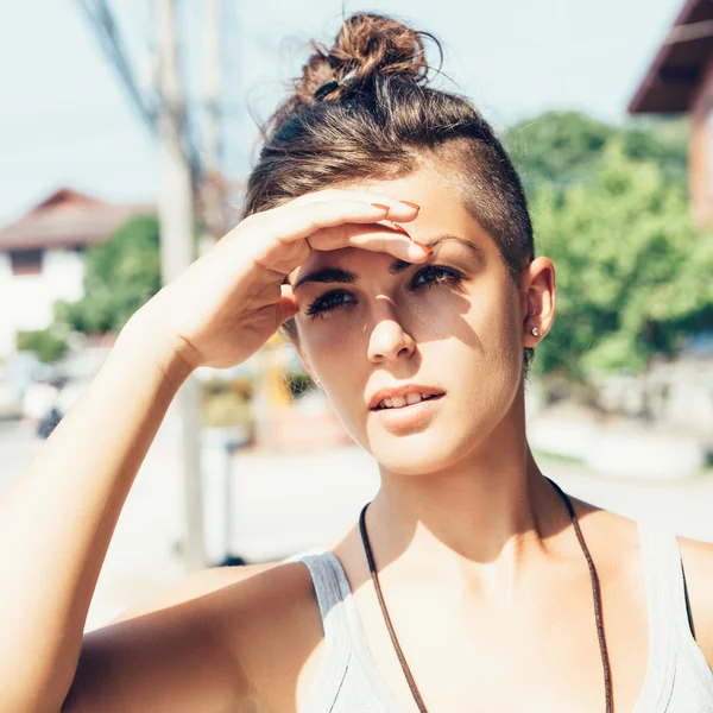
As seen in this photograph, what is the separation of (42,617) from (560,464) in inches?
419

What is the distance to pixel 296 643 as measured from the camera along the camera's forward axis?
4.46ft

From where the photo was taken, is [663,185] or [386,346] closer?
[386,346]

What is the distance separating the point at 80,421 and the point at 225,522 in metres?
5.90

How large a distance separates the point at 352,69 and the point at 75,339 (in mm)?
31831

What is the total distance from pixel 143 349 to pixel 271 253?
253 mm

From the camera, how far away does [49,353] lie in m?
29.4

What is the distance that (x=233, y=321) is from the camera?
4.67ft

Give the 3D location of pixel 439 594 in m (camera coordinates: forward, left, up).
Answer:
(1.43, -0.15, -0.42)

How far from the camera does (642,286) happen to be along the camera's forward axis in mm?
9836

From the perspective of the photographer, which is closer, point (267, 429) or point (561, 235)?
point (561, 235)

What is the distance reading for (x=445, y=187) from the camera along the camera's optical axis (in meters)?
1.41

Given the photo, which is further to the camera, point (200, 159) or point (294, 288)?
point (200, 159)

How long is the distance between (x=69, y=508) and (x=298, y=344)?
2.04 feet

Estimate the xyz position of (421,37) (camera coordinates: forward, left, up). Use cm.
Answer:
(166, -13, 65)

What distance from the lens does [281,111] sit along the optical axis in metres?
1.67

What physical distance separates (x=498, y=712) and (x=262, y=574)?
1.47 feet

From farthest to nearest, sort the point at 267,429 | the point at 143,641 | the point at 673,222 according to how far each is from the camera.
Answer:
1. the point at 267,429
2. the point at 673,222
3. the point at 143,641

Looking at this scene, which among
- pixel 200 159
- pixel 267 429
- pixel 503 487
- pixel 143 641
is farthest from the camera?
pixel 267 429

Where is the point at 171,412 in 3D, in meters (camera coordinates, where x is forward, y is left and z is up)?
(13.13, 2.98, -0.91)

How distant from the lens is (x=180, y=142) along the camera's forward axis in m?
4.99

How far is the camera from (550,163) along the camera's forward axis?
117ft

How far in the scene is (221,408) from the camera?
1448 cm
